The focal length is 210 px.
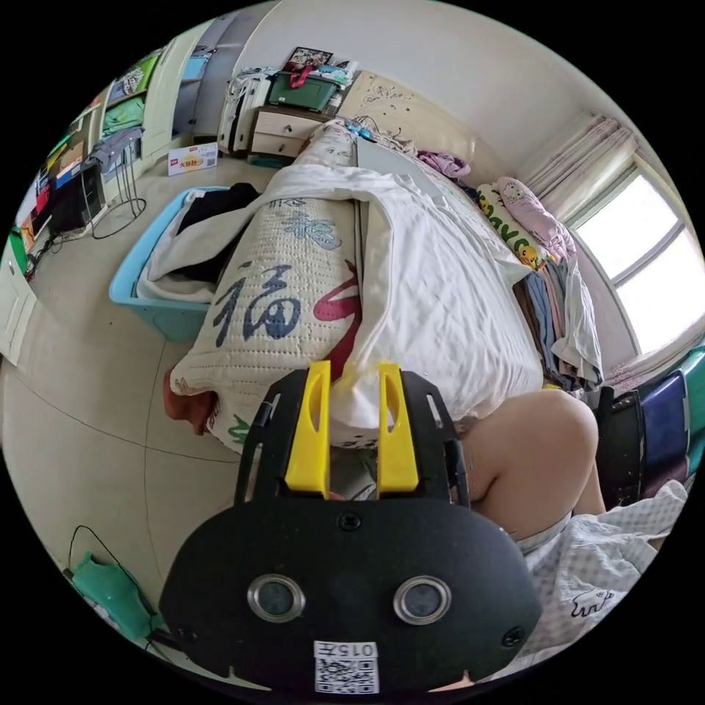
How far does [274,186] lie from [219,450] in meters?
0.709

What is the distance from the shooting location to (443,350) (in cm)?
25.3

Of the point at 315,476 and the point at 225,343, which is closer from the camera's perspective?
the point at 315,476

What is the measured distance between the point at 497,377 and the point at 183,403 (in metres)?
0.526

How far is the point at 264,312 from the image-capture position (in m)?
0.182

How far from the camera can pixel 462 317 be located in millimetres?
300

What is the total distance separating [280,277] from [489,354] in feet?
1.079

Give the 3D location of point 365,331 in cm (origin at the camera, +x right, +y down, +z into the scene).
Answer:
(0.8, -2.6, 19.6)

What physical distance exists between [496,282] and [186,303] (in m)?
0.760

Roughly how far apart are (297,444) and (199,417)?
1.149 ft

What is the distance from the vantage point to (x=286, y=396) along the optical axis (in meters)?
0.093

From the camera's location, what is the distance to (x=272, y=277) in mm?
201

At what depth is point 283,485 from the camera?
0.060m

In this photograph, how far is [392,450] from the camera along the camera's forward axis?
71mm

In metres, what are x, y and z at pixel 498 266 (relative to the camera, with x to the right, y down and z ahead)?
(0.451, -0.295, 0.527)

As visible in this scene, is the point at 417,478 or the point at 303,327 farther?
the point at 303,327

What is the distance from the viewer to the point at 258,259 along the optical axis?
21.3 cm

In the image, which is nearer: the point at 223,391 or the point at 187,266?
the point at 223,391

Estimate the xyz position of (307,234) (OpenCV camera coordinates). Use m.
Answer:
(-0.069, -0.172, 0.251)

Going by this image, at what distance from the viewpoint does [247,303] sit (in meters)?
0.184

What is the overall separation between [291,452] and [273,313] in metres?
0.148

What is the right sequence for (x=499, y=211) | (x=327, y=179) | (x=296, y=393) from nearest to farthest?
(x=296, y=393), (x=327, y=179), (x=499, y=211)

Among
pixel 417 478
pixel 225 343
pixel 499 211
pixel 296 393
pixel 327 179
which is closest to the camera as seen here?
pixel 417 478
